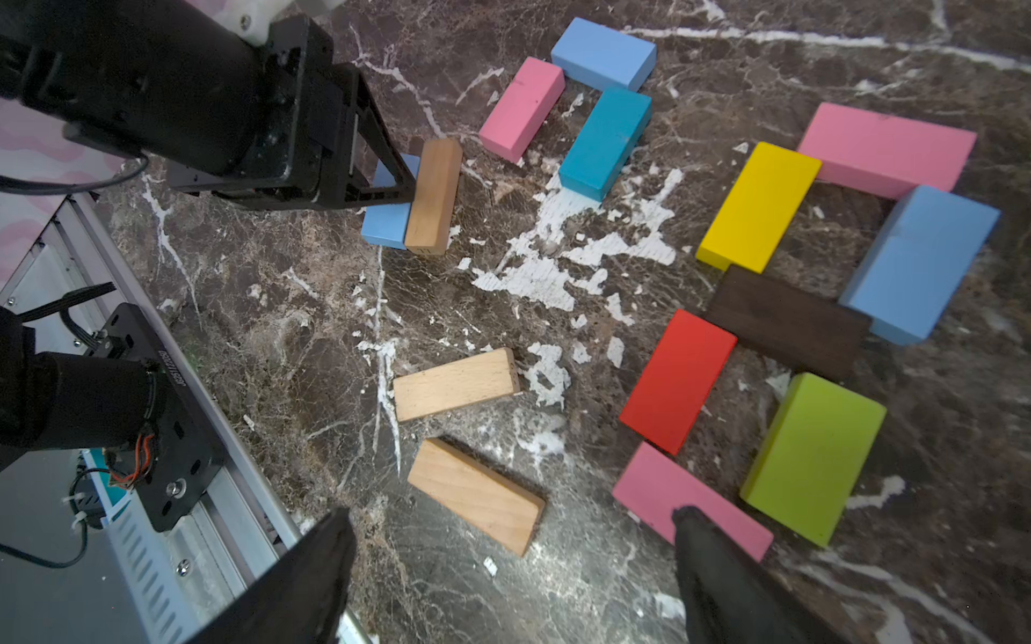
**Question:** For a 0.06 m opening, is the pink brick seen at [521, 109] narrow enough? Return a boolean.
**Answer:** true

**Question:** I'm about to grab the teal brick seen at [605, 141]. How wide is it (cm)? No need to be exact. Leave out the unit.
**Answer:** 3

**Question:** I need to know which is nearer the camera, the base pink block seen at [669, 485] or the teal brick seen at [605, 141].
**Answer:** base pink block

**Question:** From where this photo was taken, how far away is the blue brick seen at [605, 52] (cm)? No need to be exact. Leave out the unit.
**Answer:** 23

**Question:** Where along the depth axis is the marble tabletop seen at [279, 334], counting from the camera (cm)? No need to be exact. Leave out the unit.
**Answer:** 28

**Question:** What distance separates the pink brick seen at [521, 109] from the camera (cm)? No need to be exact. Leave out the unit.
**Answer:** 24

